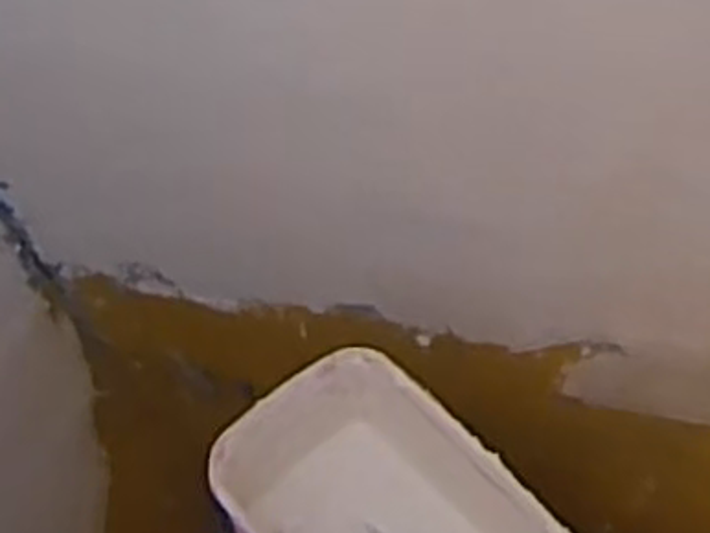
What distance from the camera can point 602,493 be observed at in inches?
50.65

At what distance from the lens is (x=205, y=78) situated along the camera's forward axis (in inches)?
29.49

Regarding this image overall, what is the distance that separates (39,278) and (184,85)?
0.278 m

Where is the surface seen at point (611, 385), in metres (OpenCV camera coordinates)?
(0.210, 0.097, 0.983)

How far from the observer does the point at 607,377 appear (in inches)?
38.56

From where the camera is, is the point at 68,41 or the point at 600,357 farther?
the point at 600,357

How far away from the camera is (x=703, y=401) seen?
960 mm

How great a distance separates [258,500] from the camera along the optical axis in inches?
25.25

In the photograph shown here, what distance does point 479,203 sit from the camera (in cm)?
82.7

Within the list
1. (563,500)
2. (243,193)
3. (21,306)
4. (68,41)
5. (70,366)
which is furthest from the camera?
(563,500)

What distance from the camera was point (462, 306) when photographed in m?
0.933

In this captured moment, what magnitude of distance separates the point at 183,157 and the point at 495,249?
226mm

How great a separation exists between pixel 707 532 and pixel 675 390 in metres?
0.334

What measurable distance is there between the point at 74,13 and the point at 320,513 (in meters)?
0.317

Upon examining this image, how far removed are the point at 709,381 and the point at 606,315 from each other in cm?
10.9

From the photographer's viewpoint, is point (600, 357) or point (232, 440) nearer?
point (232, 440)

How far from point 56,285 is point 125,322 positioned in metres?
0.221

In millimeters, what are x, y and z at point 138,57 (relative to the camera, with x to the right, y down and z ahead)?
(-129, -125, 745)

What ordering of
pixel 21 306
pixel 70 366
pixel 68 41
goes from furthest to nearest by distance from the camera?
pixel 70 366, pixel 21 306, pixel 68 41

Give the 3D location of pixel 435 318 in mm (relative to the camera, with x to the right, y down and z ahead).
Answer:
(63, 41, 958)

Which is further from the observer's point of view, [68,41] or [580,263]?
[580,263]

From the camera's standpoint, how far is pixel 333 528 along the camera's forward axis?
63.9 centimetres

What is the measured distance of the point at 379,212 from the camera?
852 mm
